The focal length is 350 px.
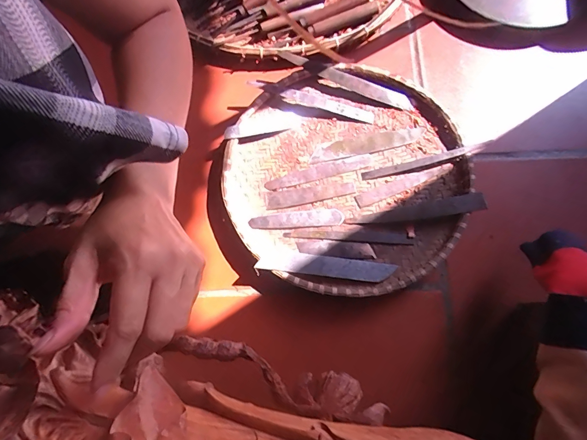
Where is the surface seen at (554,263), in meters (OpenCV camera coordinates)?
(0.275, 0.046, 0.373)

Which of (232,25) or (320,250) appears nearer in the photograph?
(320,250)

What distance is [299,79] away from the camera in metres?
0.523

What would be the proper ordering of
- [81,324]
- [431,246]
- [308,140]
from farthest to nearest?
1. [308,140]
2. [431,246]
3. [81,324]

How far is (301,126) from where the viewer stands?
533 mm

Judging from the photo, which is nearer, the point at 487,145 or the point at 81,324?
the point at 81,324

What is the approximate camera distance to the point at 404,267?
1.573 ft

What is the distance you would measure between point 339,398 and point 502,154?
0.405 meters

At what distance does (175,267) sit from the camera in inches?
8.66

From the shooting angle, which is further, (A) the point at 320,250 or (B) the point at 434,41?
(B) the point at 434,41

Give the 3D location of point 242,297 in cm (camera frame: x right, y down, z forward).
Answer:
(-7.0, 10.7, 48.5)

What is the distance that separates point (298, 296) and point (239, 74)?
1.166ft

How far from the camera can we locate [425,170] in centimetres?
50.4

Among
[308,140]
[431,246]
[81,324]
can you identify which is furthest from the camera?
[308,140]

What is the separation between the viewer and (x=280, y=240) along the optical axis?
49.8 centimetres

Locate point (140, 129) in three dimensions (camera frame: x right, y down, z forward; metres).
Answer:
(-0.088, -0.052, 0.204)

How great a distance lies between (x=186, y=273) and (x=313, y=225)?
0.942 feet

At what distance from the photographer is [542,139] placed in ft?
1.629

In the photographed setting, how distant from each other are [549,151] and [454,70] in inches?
7.03

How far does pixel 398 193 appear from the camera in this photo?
1.649 feet

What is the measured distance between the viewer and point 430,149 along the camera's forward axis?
1.675 ft

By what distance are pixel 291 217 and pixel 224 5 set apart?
14.04 inches

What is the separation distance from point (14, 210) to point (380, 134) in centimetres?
44.6
